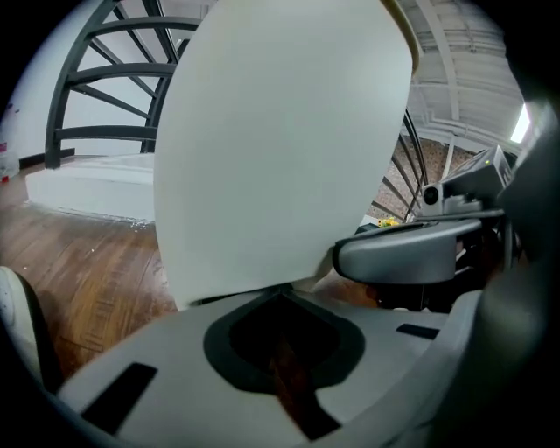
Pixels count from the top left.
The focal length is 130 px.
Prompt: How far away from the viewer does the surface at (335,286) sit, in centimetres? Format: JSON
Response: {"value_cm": 29.3}

